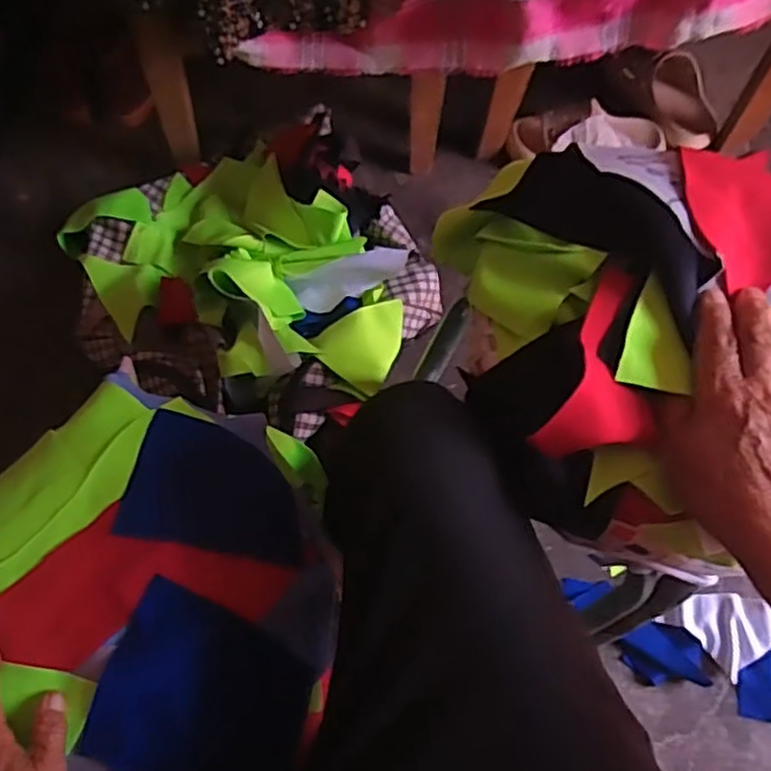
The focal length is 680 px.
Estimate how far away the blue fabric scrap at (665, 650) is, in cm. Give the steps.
Opposite edges: (619, 658), (711, 658)
True size ~ 10.3 cm
Size in pixels = 711 - 619 = 92 px
Depth = focal length * true size / size in pixels = 680 * 10.3 / 92 = 76.1 cm
